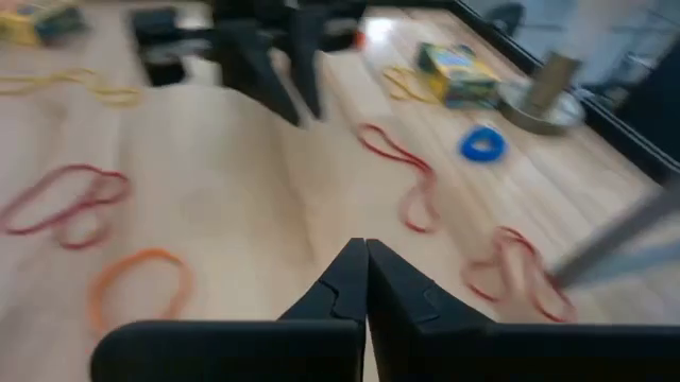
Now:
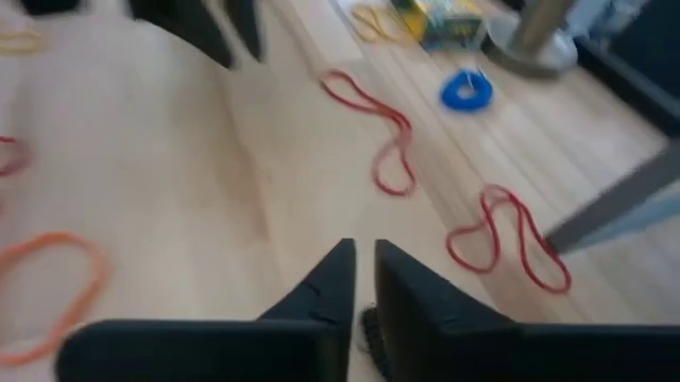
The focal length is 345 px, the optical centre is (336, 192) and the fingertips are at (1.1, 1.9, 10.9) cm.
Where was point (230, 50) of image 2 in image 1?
[297, 111]
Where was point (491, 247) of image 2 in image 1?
[503, 280]
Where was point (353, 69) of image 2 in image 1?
[384, 123]
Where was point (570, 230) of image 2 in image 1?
[571, 268]
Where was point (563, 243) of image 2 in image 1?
[567, 280]
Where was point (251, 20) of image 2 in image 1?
[313, 86]
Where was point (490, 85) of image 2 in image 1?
[504, 140]
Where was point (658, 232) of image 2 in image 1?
[655, 276]
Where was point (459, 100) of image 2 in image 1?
[476, 152]
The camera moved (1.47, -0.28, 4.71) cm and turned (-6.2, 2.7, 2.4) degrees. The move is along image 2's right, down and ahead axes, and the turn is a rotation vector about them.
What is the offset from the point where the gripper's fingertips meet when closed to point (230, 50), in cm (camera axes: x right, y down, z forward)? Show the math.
Match in image 1: (297, 111)
Lens distortion: small
Corrected for the turn = (297, 111) rotated by (6.2, -2.7, -2.4) degrees = (275, 72)
Disparity in x = 275 - 230 = 45 px
Pixels from centre = 275 - 336 = -61 px
Depth = (focal length × move right - pixels from centre × move ahead) / disparity = (345 × 1.47 - (-61) × 4.71) / 45 = (507.15 - (-287.31)) / 45 = 794.46 / 45 = 17.7 cm
Right of the camera = (x - centre x) × depth / focal length = (230 - 336) × 17.7 / 345 = -5.4 cm
Down from the camera = (y - centre y) × depth / focal length = (50 - 192) × 17.7 / 345 = -7.3 cm
From the fingertips = (right, down, depth) - fingertips = (-5.4, -7.3, 17.7) - (1.1, 1.9, 10.9) = (-6.5, -9.2, 6.8) cm
Would closing now pinch that exact spot? no
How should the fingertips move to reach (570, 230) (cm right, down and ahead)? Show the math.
Match in image 1: (571, 268)
Lens distortion: small
Corrected for the turn = (571, 268) rotated by (6.2, -2.7, -2.4) degrees = (547, 219)
Disparity in x = 547 - 570 = -23 px
Pixels from centre = 547 - 336 = 211 px
Depth = (focal length × move right - pixels from centre × move ahead) / disparity = (345 × 1.47 - 211 × 4.71) / (-23) = (507.15 - 993.81) / (-23) = -486.66 / (-23) = 21.2 cm
Right of the camera = (x - centre x) × depth / focal length = (570 - 336) × 21.2 / 345 = 14.4 cm
Down from the camera = (y - centre y) × depth / focal length = (230 - 192) × 21.2 / 345 = 2.3 cm
From the fingertips = (right, down, depth) - fingertips = (14.4, 2.3, 21.2) - (1.1, 1.9, 10.9) = (13.3, 0.4, 10.3) cm
Would closing now pinch that exact spot? no
